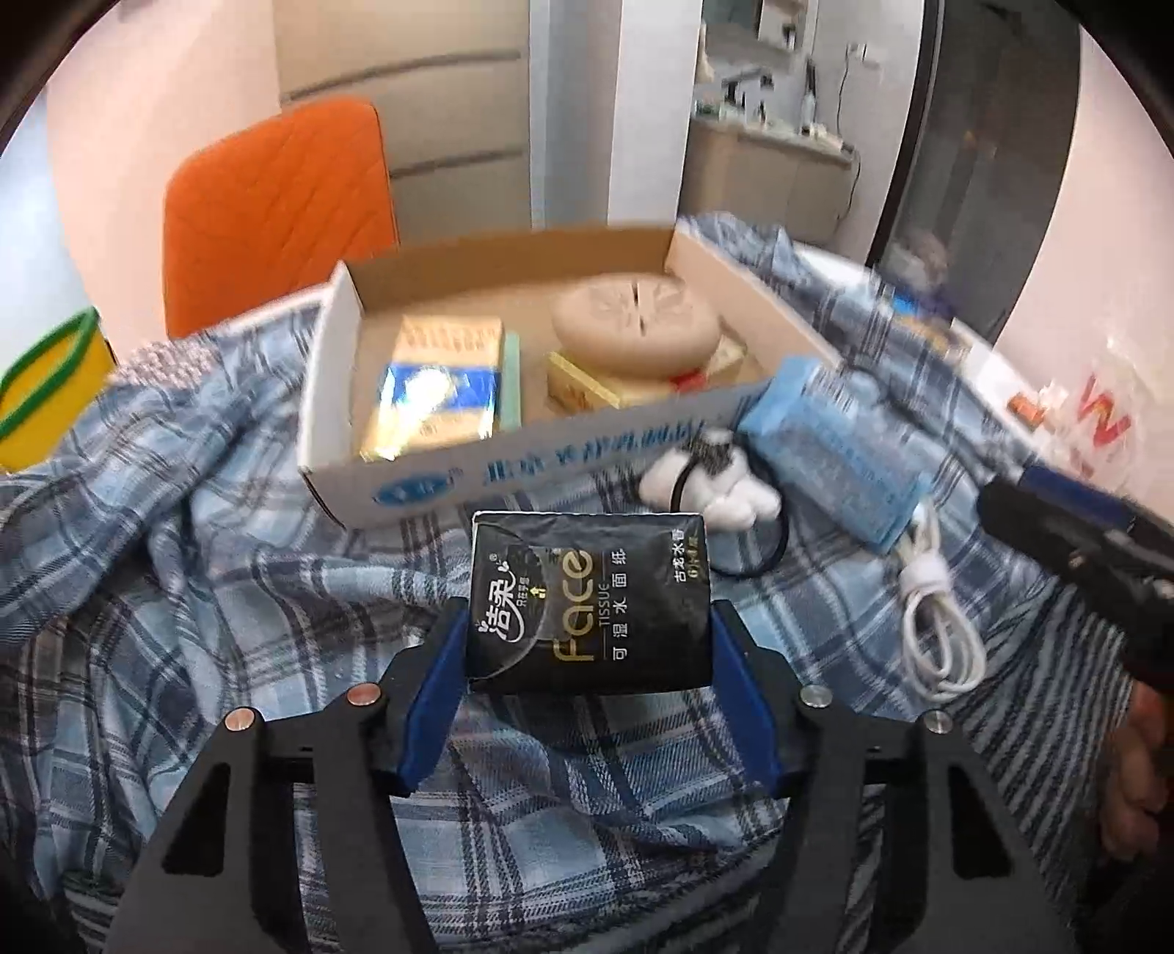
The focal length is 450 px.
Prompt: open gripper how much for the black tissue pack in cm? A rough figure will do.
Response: 6

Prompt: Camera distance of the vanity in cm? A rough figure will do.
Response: 109

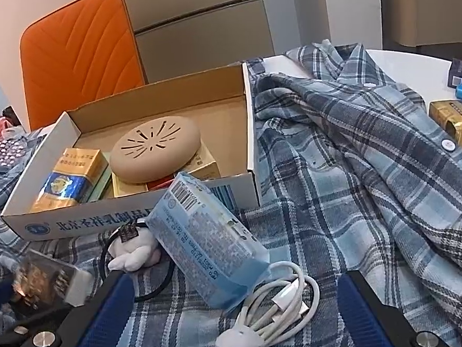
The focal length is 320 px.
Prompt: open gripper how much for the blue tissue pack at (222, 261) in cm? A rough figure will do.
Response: 4

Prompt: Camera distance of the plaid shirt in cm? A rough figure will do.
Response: 22

